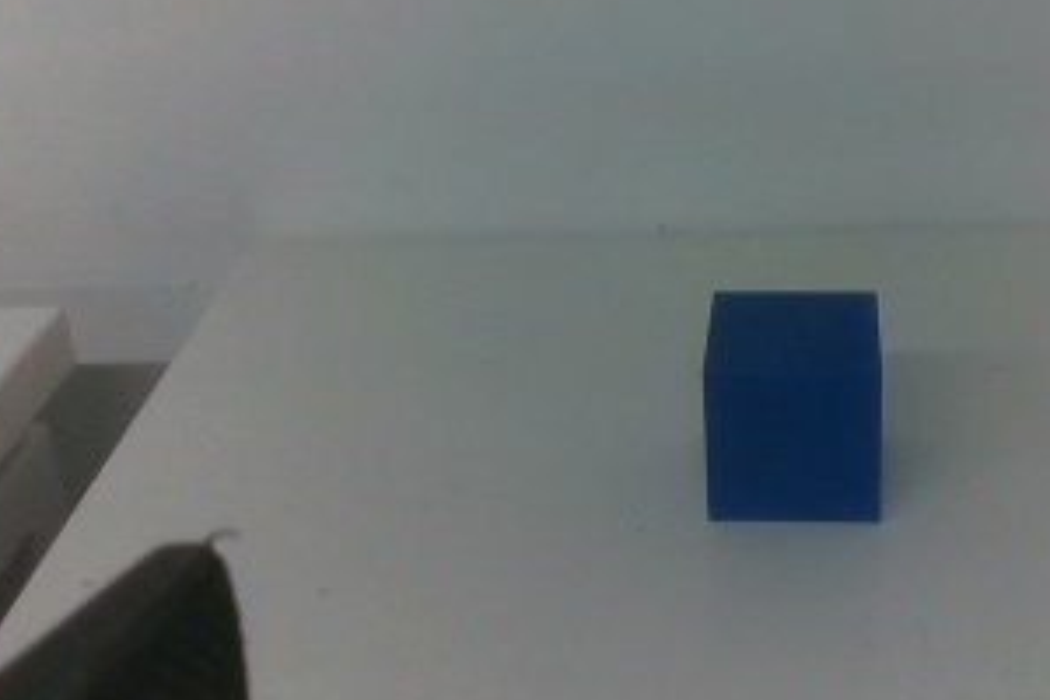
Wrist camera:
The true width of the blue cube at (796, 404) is 0.048 meters.
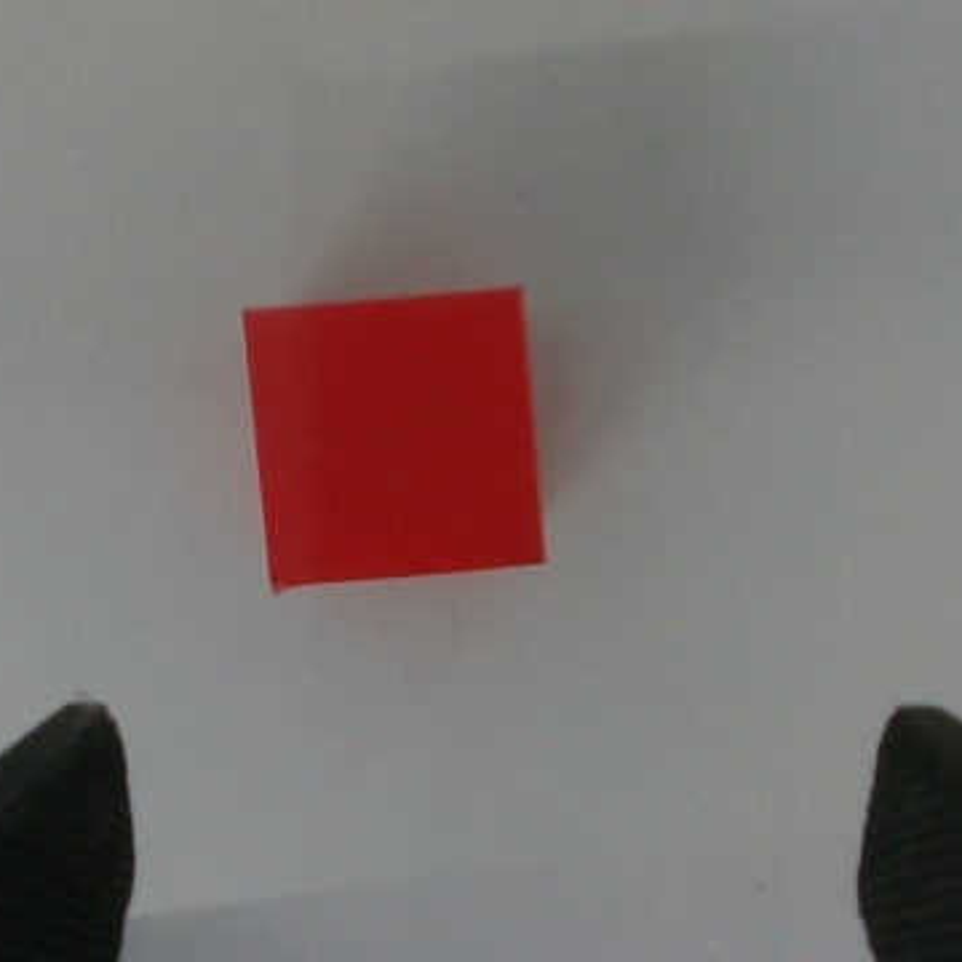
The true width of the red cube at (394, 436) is 0.048 meters.
